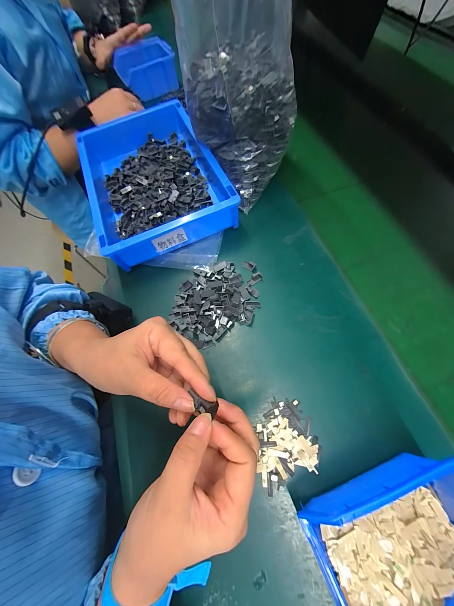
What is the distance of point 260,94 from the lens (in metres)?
0.278

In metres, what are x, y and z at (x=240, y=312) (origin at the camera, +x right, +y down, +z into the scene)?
(0.019, 0.014, 0.301)

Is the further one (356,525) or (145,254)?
(145,254)

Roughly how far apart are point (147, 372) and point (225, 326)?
14.4 cm

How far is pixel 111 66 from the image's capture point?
1.887 feet

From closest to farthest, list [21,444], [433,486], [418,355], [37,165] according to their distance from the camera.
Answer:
1. [21,444]
2. [433,486]
3. [418,355]
4. [37,165]

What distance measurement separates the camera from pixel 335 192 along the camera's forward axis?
388 millimetres

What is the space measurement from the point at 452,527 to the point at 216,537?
0.786 ft

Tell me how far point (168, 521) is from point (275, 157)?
17.44 inches

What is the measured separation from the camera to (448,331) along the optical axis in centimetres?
28.3

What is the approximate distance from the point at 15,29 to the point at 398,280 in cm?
78.6

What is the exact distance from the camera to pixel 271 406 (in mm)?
263

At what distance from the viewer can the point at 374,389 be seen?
0.848 ft

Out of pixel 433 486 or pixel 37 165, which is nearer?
pixel 433 486

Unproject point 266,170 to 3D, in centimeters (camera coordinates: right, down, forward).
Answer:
(6.6, -22.0, 36.1)

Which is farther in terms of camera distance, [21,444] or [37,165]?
[37,165]

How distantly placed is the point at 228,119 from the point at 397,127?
605 mm

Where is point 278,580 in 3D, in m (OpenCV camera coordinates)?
(0.049, 0.264, 0.207)

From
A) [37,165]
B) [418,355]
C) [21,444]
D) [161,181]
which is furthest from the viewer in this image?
[37,165]

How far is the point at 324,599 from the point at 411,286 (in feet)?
1.201

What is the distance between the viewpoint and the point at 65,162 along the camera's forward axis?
0.530 m

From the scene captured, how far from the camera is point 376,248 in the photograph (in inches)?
13.62

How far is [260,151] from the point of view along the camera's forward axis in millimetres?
337
